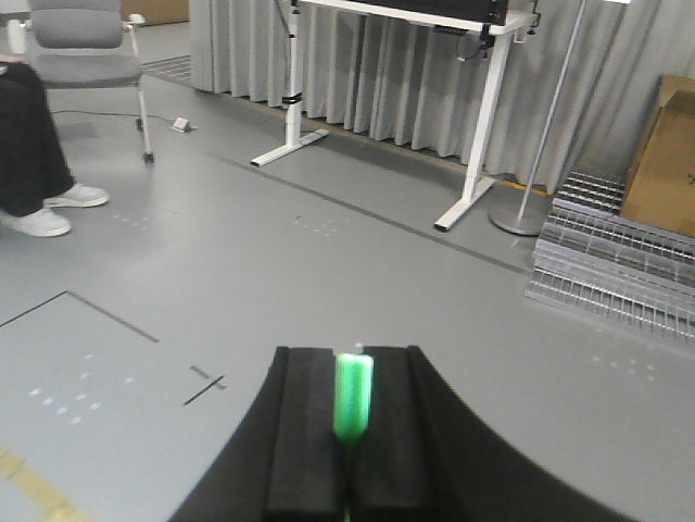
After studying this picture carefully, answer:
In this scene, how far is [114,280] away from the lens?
1830 mm

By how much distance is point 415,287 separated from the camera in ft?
6.387

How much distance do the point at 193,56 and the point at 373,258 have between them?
2323mm

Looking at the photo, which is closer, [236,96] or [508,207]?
[508,207]

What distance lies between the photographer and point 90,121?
3103mm

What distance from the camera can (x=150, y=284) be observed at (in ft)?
5.981

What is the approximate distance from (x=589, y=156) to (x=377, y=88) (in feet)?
3.841

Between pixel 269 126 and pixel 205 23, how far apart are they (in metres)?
0.861

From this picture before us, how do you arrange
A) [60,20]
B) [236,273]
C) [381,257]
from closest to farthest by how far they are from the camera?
[236,273], [381,257], [60,20]

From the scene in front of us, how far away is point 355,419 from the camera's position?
98 millimetres

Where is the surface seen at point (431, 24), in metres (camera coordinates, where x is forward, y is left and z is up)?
(2.113, -0.335, 0.861)

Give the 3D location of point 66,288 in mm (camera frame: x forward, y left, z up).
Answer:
(1769, 917, -149)

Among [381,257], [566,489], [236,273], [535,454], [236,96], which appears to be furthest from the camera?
[236,96]

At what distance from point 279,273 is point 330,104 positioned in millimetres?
1630

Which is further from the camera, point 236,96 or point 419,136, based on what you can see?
point 236,96

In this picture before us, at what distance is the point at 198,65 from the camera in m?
3.650

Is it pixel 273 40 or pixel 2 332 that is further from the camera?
pixel 273 40

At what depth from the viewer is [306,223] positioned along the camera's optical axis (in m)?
2.285

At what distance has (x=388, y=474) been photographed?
0.088 metres

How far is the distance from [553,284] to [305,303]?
37.36 inches

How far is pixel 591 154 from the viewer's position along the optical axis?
2702mm

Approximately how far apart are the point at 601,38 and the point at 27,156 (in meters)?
2.364

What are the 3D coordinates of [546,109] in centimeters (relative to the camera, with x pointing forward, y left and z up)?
(262.2, -97.6, 65.4)
